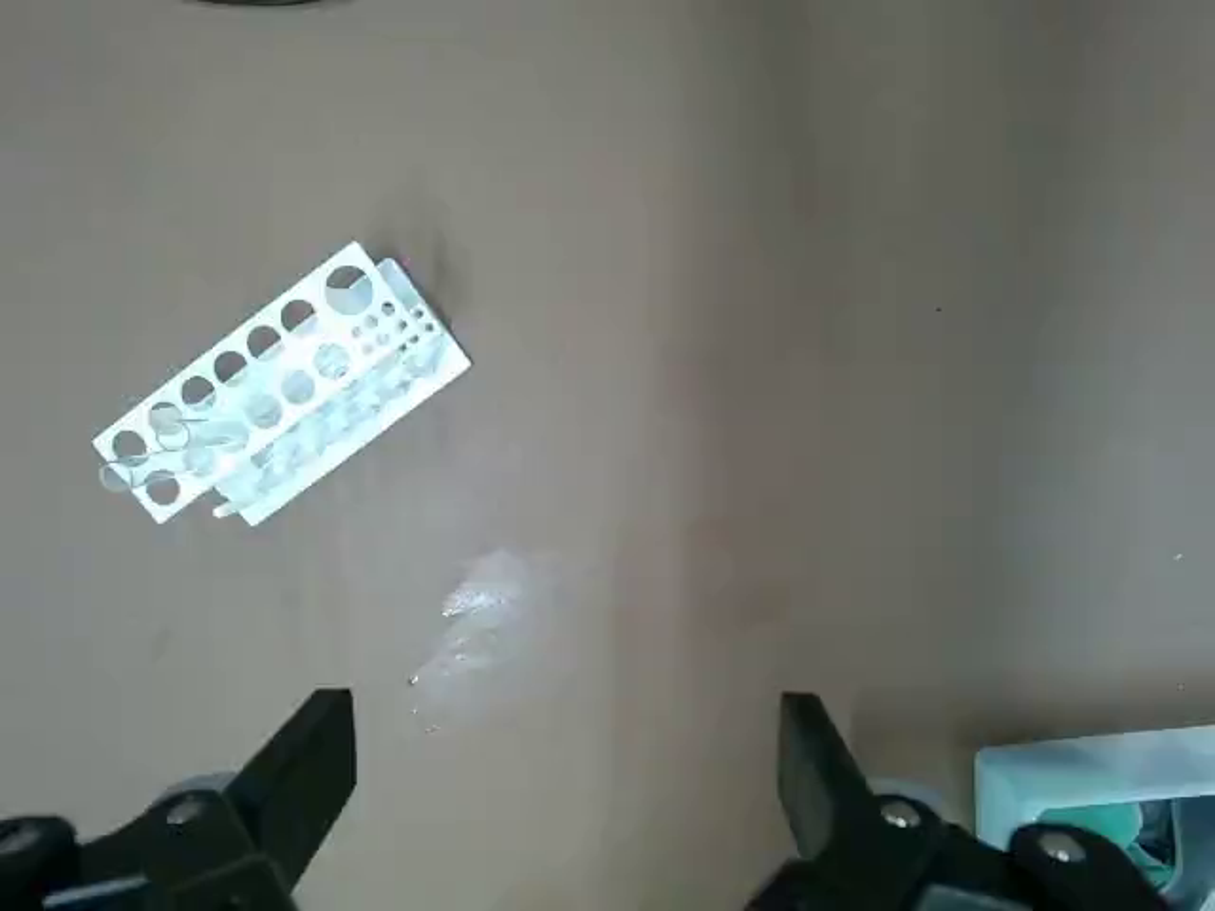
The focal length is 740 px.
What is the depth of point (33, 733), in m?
0.61
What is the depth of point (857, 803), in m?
0.10
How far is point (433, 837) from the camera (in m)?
0.64
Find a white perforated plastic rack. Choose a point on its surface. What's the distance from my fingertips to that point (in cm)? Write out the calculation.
Where the fingertips would meet: pixel (571, 705), depth ≈ 15.6 cm
White perforated plastic rack: pixel (348, 352), depth ≈ 47.1 cm
Forward = object depth - fingertip depth = 47.1 - 15.6 = 31.5 cm
Right of the fingertips ≈ -16.0 cm
Down from the fingertips ≈ -12.4 cm
Straight-line distance = sqrt(forward^2 + right^2 + down^2) = sqrt(31.5^2 + (-16.0)^2 + (-12.4)^2) = 37.4 cm
